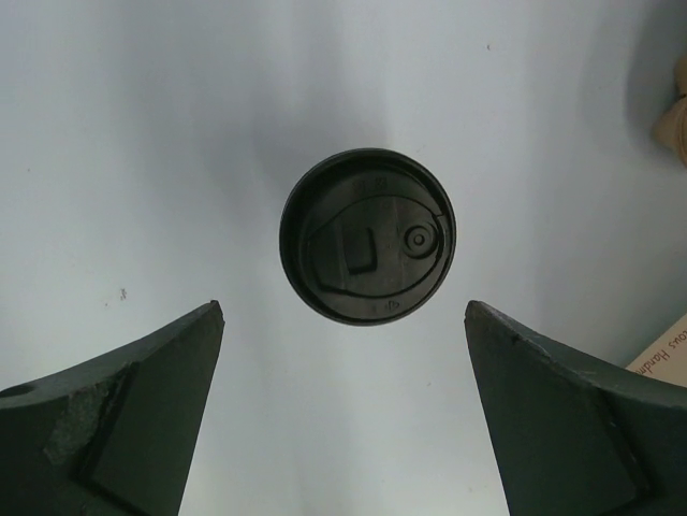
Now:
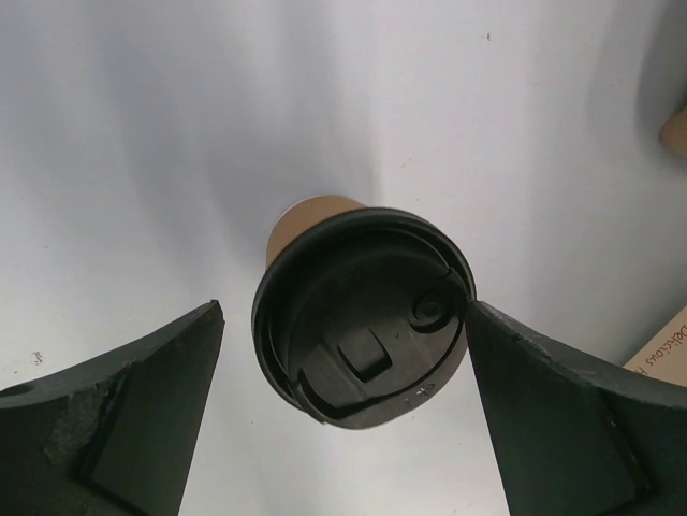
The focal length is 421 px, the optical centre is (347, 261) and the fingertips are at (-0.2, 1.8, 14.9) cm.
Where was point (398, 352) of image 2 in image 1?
[384, 260]
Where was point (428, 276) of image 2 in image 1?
[420, 213]
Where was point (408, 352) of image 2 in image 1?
[391, 264]
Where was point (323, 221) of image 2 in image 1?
[335, 158]
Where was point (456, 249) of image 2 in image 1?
[447, 199]
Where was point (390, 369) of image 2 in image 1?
[373, 273]
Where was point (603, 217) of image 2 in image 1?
[601, 206]
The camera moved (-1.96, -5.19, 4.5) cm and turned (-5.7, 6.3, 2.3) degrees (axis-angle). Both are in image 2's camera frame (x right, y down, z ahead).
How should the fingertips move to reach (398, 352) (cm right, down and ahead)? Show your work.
In image 1: (384, 260)
Lens distortion: small
Corrected for the turn = (384, 260) rotated by (5.7, -6.3, -2.3) degrees = (337, 217)
Shift in y = 217 - 352 = -135 px
Pixels from centre = 217 - 261 = -44 px
Depth = (focal length * move down - pixels from centre * move ahead) / shift = (421 * (-5.19) - (-44) * 4.5) / (-135) = (-2184.99 - (-198)) / (-135) = -1986.99 / (-135) = 14.7 cm
Right of the camera = (x - centre x) * depth / focal length = (398 - 347) * 14.7 / 421 = 1.8 cm
Down from the camera = (y - centre y) * depth / focal length = (352 - 261) * 14.7 / 421 = 3.2 cm
Offset = (right, down, depth) - fingertips = (1.8, 3.2, 14.7) - (-0.2, 1.8, 14.9) = (2.0, 1.4, -0.2) cm
Is that point where the fingertips would close? yes
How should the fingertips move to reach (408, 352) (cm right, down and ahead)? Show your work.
In image 1: (391, 264)
Lens distortion: small
Corrected for the turn = (391, 264) rotated by (5.7, -6.3, -2.3) degrees = (344, 221)
Shift in y = 221 - 352 = -131 px
Pixels from centre = 221 - 261 = -40 px
Depth = (focal length * move down - pixels from centre * move ahead) / shift = (421 * (-5.19) - (-40) * 4.5) / (-131) = (-2184.99 - (-180)) / (-131) = -2004.99 / (-131) = 15.3 cm
Right of the camera = (x - centre x) * depth / focal length = (408 - 347) * 15.3 / 421 = 2.2 cm
Down from the camera = (y - centre y) * depth / focal length = (352 - 261) * 15.3 / 421 = 3.3 cm
Offset = (right, down, depth) - fingertips = (2.2, 3.3, 15.3) - (-0.2, 1.8, 14.9) = (2.4, 1.5, 0.4) cm
Is that point where the fingertips would close? maybe
